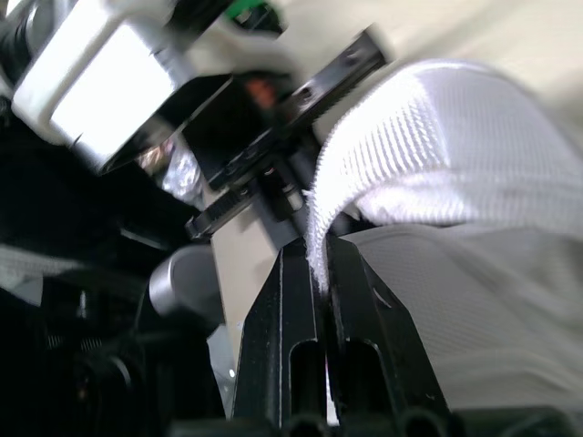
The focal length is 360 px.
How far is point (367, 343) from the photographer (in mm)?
61

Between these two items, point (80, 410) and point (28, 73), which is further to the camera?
point (80, 410)

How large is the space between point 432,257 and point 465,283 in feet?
0.038

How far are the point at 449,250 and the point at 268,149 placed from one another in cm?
7.0

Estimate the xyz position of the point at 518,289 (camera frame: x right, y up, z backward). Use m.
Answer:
(0.060, -0.018, -0.094)

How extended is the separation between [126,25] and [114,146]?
27 millimetres

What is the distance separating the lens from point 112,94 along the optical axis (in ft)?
0.270

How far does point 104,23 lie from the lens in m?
0.077

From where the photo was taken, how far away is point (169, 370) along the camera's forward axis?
12.43 inches

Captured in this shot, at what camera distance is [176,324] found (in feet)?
1.226

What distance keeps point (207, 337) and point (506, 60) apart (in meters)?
0.352

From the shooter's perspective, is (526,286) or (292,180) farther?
(292,180)

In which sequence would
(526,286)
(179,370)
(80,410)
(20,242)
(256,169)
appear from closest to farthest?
1. (526,286)
2. (256,169)
3. (80,410)
4. (179,370)
5. (20,242)

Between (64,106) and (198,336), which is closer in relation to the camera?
(64,106)

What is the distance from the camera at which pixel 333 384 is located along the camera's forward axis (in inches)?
2.46

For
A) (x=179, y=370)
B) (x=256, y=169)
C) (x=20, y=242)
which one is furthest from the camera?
(x=20, y=242)

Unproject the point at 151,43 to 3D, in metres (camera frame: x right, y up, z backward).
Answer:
(-0.032, 0.040, -0.079)

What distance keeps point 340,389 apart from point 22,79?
0.102 meters

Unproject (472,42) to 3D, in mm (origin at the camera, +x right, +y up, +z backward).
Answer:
(88, 88, -173)

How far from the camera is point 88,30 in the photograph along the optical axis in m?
0.078

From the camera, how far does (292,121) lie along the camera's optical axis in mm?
125

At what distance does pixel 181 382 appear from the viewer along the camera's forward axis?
12.50 inches
